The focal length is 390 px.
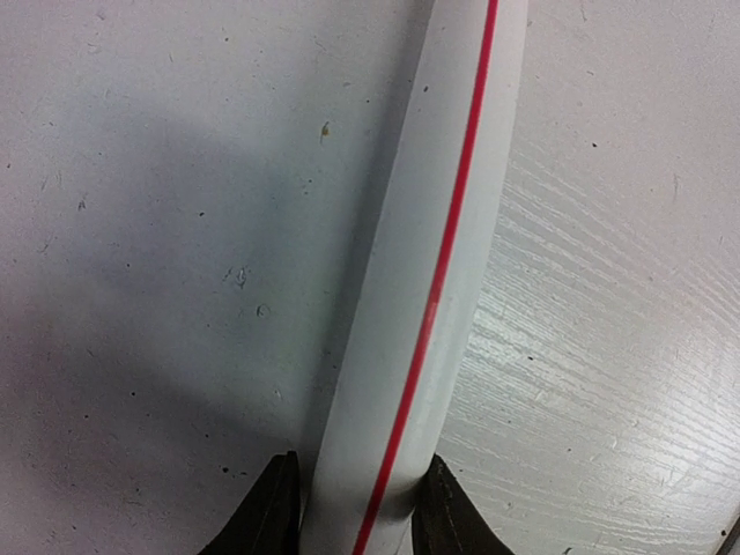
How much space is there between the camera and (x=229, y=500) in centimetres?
9.3

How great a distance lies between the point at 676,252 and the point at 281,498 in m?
0.135

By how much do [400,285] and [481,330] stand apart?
0.088 ft

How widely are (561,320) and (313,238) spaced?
70mm

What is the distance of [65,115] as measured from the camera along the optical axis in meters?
0.092

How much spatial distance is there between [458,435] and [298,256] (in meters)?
0.063

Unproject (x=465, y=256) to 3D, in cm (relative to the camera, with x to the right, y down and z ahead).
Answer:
(2.5, -0.3, 9.0)

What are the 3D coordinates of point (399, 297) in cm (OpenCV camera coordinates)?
(0.9, 0.6, 8.8)

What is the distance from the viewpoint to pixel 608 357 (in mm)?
99

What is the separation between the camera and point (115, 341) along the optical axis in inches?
3.63

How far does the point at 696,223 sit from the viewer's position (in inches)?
4.00

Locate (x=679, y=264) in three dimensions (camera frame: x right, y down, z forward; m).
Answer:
(0.106, -0.002, 0.101)

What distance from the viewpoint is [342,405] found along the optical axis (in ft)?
0.291

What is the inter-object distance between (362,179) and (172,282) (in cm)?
5.5

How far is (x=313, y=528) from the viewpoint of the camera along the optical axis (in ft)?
0.279

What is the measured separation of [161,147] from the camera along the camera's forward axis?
0.094 metres

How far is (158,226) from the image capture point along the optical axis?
3.68 inches

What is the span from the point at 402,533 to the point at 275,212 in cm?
8.7
